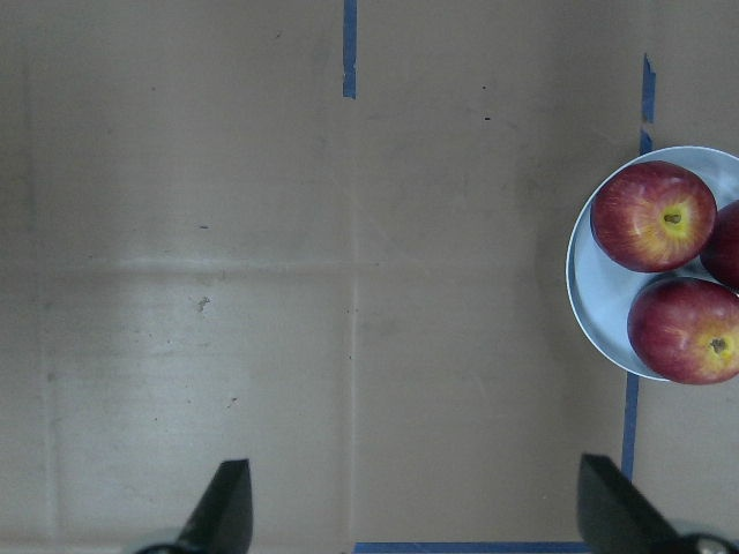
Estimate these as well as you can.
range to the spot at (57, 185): 41.6 cm
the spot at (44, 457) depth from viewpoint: 43.7 cm
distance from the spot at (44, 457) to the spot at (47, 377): 6.7 cm
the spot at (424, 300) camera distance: 42.9 cm
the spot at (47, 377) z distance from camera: 43.1 cm
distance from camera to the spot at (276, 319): 42.9 cm
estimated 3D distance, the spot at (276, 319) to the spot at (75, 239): 16.9 cm
